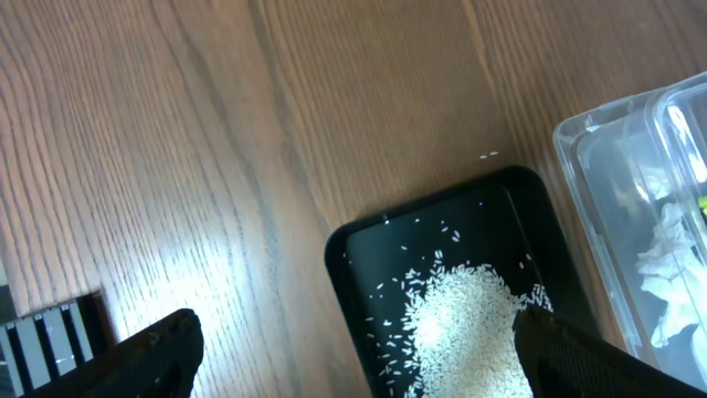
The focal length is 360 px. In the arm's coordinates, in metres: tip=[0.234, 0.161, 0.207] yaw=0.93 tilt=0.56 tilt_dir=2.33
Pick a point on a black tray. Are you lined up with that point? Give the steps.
Black tray: pixel (497, 208)
Going straight down, the gripper lands at: (327, 262)
Gap right in the image ≈ 0.152 m
Gap up in the image ≈ 0.047 m
Image right, in the arm's axes = (cos(yaw), sin(yaw)) = (cos(0.93), sin(0.93)) = (0.598, 0.802)
Image up, in the arm's axes = (-sin(yaw), cos(yaw)) = (-0.802, 0.598)
Move = gap right × image right + gap up × image up = 0.152 × (0.598, 0.802) + 0.047 × (-0.802, 0.598) = (0.053, 0.150) m
New position = tip + move = (0.234, 0.161) + (0.053, 0.150) = (0.287, 0.311) m
Distance to move = √(0.053² + 0.150²) = 0.159 m
Lined up (within 0.02 m)? 0.159 ≥ 0.02, so no
